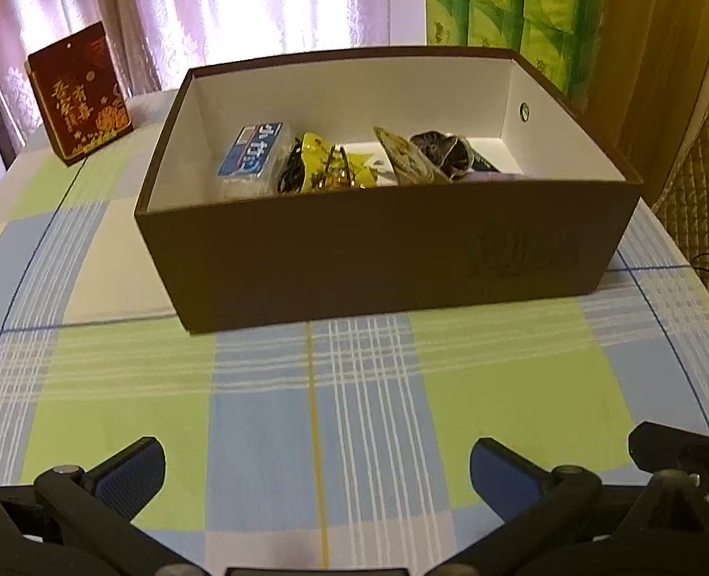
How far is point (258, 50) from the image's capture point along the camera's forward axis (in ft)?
4.56

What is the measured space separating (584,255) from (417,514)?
223 mm

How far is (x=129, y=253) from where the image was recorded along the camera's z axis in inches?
15.88

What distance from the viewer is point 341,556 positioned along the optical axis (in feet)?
0.76

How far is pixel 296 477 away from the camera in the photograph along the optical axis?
0.27 m

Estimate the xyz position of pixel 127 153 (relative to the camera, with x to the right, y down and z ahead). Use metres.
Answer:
(-0.281, -0.175, 0.525)

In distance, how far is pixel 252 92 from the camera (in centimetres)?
44.4

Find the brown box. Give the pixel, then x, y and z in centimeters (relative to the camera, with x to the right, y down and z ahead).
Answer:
[390, 255], at (2.4, -2.1, 30.5)

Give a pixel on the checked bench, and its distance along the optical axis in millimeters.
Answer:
(88,387), 307 millimeters

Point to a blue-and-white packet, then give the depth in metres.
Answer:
(255, 154), 0.430 metres

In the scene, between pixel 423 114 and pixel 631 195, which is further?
pixel 423 114

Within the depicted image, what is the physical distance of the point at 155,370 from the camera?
1.047 feet

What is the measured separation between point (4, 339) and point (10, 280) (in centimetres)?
8.1

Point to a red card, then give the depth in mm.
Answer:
[79, 91], 464 mm

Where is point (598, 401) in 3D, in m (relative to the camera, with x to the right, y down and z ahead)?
(0.177, 0.077, 0.299)

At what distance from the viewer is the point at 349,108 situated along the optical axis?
1.555 ft

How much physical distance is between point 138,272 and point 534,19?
543mm

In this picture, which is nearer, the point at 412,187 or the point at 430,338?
the point at 412,187

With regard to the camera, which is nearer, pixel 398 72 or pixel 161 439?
pixel 161 439

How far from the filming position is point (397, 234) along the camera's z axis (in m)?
0.29

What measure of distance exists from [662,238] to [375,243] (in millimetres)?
336
